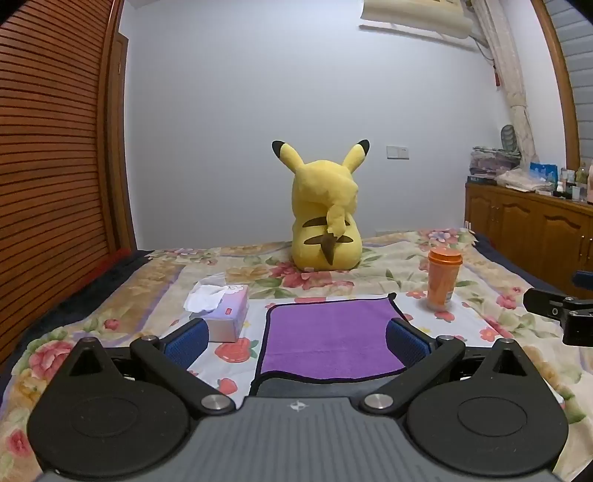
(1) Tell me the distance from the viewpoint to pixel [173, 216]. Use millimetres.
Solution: Looks like 1816 mm.
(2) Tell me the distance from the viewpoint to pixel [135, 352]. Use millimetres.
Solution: Looks like 79 mm.
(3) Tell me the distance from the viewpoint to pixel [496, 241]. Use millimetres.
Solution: Looks like 1503 mm.
